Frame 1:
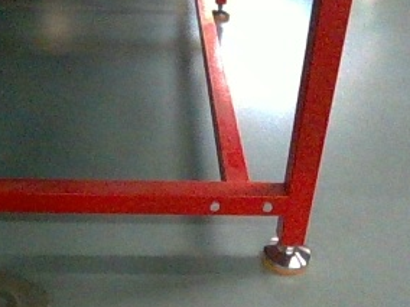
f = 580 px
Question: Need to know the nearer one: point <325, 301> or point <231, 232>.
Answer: point <325, 301>

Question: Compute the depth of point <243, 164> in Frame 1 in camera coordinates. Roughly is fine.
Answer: 101 cm

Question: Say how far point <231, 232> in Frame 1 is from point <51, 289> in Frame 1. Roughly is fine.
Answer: 34 cm

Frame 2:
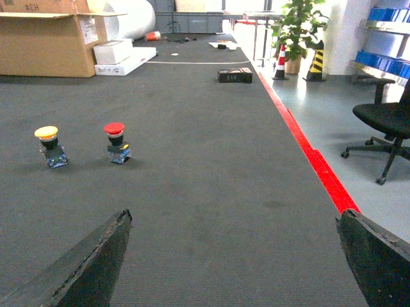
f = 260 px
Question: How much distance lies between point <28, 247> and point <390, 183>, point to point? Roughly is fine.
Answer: 211 cm

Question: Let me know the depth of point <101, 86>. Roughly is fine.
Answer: 104 cm

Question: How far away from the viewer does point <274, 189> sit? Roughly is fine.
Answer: 47 cm

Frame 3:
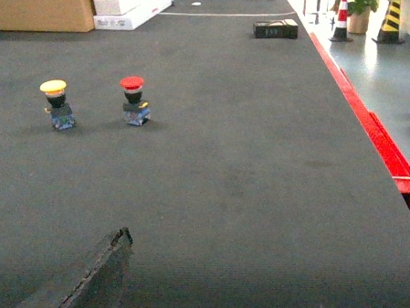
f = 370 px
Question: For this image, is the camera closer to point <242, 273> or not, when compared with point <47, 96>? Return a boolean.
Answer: true

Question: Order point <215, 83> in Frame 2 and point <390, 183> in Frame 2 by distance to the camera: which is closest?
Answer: point <215, 83> in Frame 2

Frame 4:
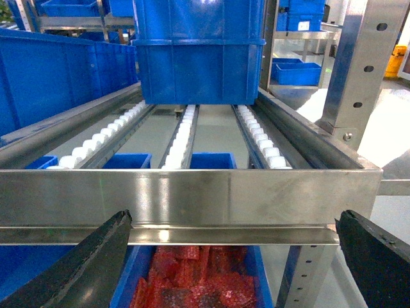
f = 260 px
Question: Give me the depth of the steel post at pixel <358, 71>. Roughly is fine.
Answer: 33 cm

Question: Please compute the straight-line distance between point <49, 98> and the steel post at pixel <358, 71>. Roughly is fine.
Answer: 57 cm

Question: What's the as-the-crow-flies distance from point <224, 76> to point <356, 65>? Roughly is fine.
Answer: 40 cm

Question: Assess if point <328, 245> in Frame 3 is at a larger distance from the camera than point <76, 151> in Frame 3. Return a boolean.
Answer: false

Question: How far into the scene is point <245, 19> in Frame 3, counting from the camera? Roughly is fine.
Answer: 145 cm

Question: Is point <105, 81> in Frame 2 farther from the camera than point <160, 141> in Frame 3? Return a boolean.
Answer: true

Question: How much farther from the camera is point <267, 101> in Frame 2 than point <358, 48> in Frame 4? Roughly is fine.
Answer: 58 cm

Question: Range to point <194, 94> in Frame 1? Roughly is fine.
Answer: 160 cm

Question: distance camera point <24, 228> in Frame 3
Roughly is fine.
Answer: 45 cm

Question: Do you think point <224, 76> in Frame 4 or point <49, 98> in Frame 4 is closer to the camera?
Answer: point <49, 98> in Frame 4

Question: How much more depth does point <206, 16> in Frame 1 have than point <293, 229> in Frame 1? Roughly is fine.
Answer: 83 cm

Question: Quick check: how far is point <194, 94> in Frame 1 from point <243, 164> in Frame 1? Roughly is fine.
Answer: 62 cm

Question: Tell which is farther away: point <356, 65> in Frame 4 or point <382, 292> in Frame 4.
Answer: point <356, 65> in Frame 4

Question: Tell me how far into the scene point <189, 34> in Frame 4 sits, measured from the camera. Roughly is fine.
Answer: 65 cm

